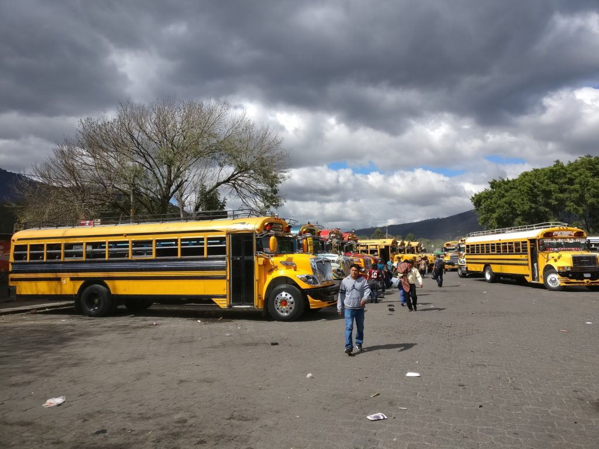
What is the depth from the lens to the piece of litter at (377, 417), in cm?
467.2
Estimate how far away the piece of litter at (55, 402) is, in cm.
540.2
